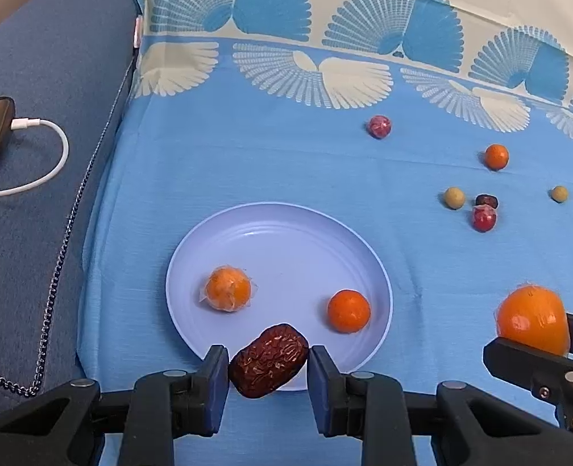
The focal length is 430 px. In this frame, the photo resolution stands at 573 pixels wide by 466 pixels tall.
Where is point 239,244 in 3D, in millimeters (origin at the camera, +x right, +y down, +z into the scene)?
(-45, 11, 401)

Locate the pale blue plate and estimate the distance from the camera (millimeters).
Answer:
(282, 236), 416 millimeters

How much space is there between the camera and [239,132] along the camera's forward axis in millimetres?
538

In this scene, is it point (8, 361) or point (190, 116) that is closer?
point (8, 361)

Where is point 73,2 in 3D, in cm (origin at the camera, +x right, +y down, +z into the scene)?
(-28.6, -31.9, 46.1)

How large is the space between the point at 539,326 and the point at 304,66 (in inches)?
23.86

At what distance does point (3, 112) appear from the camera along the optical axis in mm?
254

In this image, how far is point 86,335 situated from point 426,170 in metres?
0.446

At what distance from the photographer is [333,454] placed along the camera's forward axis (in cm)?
28.6

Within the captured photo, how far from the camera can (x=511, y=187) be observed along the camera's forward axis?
0.541 metres

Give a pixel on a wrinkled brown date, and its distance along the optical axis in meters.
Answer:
(268, 361), 0.140 meters

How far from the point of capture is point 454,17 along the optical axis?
656 mm

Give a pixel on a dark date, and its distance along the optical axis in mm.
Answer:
(488,199), 491 mm

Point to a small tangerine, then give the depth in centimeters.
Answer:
[349, 309], 34.6 centimeters

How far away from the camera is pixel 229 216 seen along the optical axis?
15.93 inches

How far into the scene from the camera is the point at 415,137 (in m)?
0.583

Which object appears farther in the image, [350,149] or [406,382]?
[350,149]

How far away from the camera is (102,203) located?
0.395 m

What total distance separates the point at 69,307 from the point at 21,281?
61 mm

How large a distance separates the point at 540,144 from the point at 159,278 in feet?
2.141

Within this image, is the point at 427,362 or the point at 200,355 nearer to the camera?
the point at 200,355
